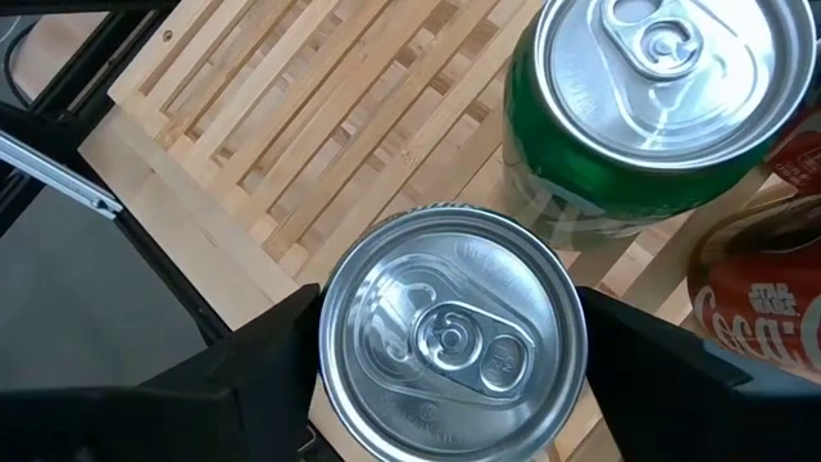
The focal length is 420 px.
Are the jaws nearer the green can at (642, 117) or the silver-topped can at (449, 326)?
silver-topped can
